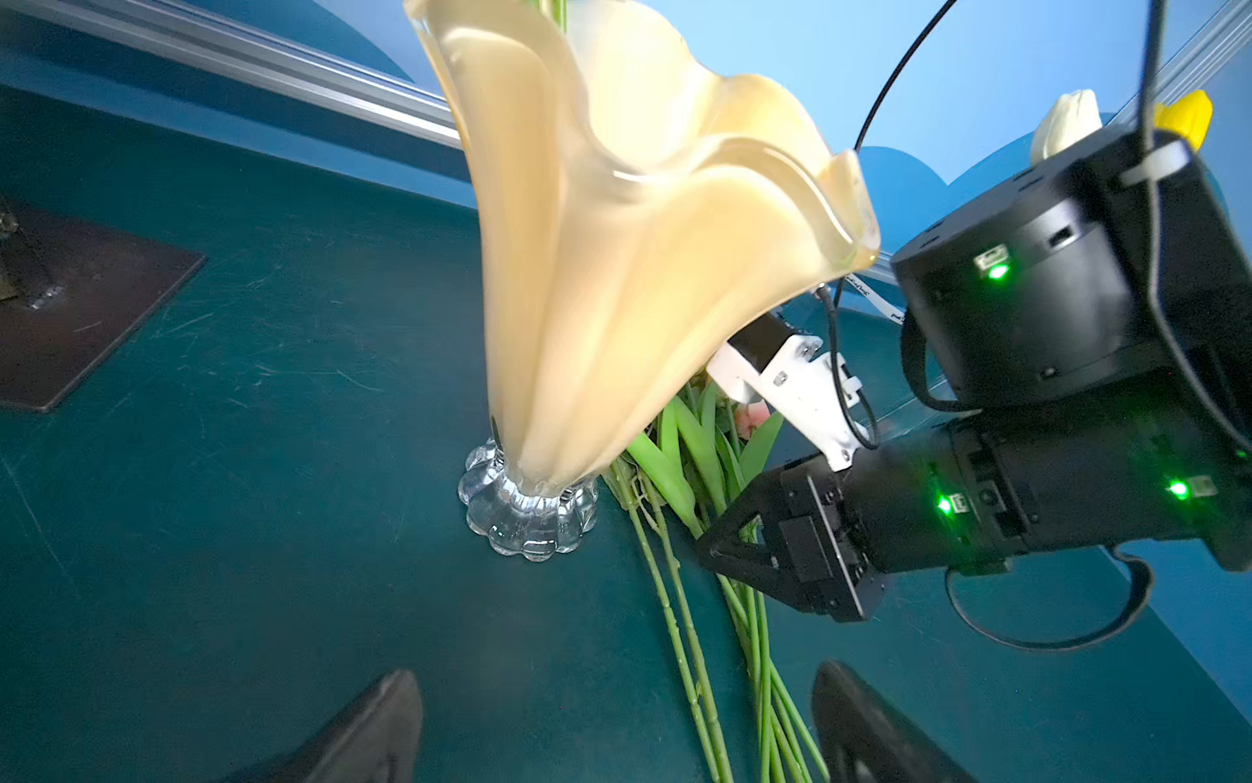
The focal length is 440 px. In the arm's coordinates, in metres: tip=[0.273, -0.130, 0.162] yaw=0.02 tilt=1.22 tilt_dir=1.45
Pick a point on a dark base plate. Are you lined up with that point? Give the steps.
Dark base plate: at (115, 273)
Where the gripper would land if it went straight down: (499, 754)
Offset right in the picture ≈ -0.269 m
Offset up in the picture ≈ 0.211 m
Picture right, in the arm's axes = (cos(yaw), sin(yaw)) = (cos(0.02), sin(0.02)) = (1.000, 0.020)
Picture up, in the arm's axes = (-sin(yaw), cos(yaw)) = (-0.020, 1.000)
Move = offset right * picture right + offset up * picture up = -0.269 * (1.000, 0.020) + 0.211 * (-0.020, 1.000) = (-0.273, 0.206) m
Goal = tip + move = (0.273, -0.130) + (-0.273, 0.206) = (0.000, 0.076) m
Distance to move = sqrt((-0.273)^2 + 0.206^2) = 0.342 m
Lined up (within 0.02 m)? 0.342 >= 0.02, so no
